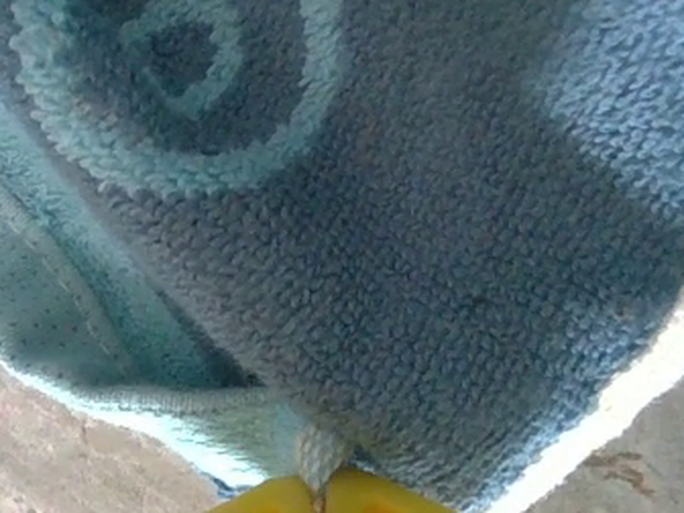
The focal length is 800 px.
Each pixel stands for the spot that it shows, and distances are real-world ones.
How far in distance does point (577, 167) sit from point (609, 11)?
0.053ft

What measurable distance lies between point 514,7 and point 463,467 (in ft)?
0.17

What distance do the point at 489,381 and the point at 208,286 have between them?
0.110ft

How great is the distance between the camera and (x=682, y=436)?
101 millimetres

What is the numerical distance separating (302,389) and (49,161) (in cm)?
3.9

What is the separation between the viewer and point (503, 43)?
3.28 inches

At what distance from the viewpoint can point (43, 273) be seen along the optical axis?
0.326ft

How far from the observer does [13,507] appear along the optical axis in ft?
0.42

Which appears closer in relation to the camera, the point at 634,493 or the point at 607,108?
the point at 607,108

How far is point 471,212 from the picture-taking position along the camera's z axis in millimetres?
89

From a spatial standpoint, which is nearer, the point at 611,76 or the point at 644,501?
the point at 611,76

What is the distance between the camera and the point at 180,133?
0.293 ft

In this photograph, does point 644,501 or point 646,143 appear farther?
point 644,501

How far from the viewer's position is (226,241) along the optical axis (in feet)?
0.29

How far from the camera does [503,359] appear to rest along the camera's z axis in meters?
0.09

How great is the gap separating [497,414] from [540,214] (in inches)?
0.90

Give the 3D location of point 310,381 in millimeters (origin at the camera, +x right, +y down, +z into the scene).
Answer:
(-4, 14, 92)

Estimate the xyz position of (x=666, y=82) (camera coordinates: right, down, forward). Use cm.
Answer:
(3.2, -1.7, 7.9)

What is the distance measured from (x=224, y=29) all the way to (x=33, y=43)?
21 mm

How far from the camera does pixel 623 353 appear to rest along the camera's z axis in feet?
0.29

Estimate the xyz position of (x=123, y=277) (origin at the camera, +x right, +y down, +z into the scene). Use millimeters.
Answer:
(-27, 3, 97)
